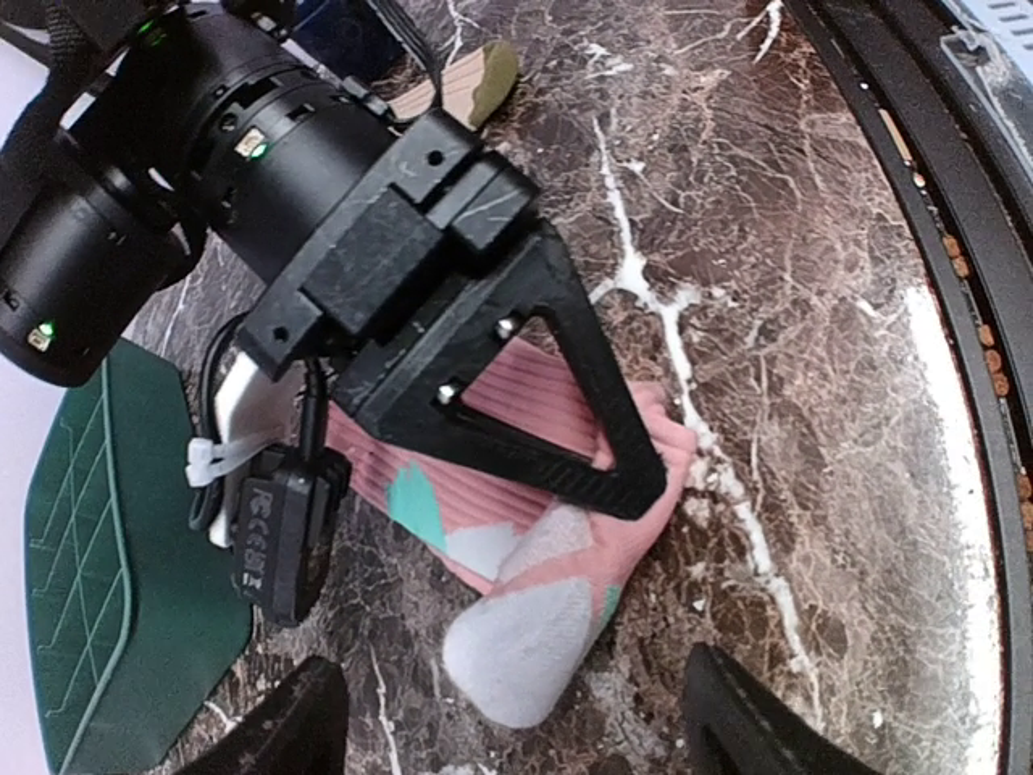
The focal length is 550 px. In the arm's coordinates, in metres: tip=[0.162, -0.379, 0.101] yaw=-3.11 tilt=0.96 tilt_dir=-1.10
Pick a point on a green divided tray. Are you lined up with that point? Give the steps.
Green divided tray: at (138, 620)
Spot straight below the gripper: (661, 649)
Gap right in the picture ~ -0.216 m
Gap up in the picture ~ -0.002 m
Picture right, in the arm's axes = (cos(yaw), sin(yaw)) = (cos(-3.11), sin(-3.11)) = (-1.000, -0.032)
Picture up, in the arm's axes = (-sin(yaw), cos(yaw)) = (0.032, -1.000)
Move = gap right * picture right + gap up * picture up = -0.216 * (-1.000, -0.032) + (-0.002) * (0.032, -1.000) = (0.216, 0.009) m
New position = tip + move = (0.162, -0.379) + (0.216, 0.009) = (0.378, -0.370) m
Length of the move = sqrt(0.216**2 + 0.009**2) = 0.216 m
Lined up (within 0.02 m)? 0.216 >= 0.02, so no
